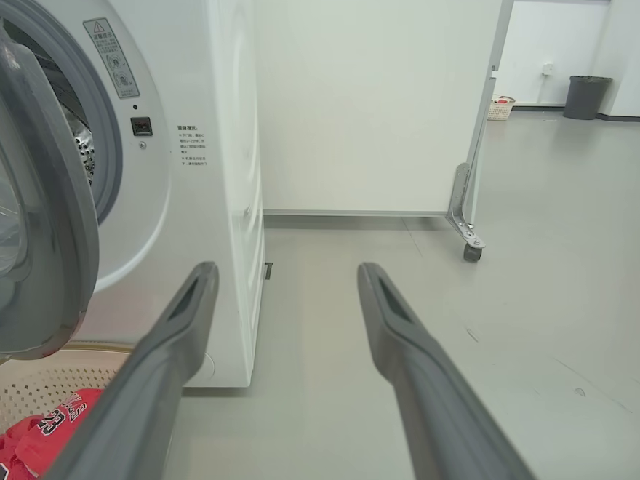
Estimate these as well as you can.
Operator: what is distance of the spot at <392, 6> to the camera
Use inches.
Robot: About 33.0 in.
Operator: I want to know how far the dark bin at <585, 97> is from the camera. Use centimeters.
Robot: Around 273.6 cm.
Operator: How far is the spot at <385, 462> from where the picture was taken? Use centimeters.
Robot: 52.9 cm or so.
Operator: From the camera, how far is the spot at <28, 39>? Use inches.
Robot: The camera is 12.7 in from the spot at <28, 39>.
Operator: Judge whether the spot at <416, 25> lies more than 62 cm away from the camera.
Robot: yes
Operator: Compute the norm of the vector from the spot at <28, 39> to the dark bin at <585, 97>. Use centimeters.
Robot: 334.8 cm
